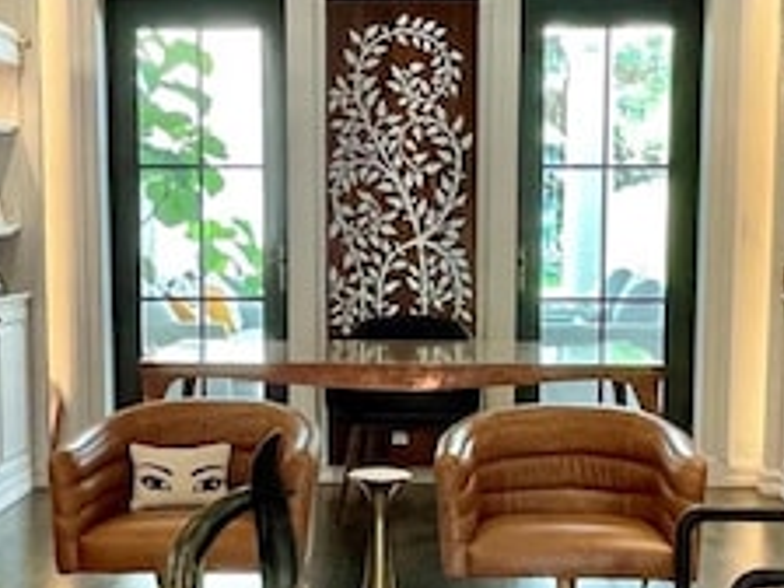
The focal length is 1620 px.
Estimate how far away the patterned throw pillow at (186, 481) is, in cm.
447.7
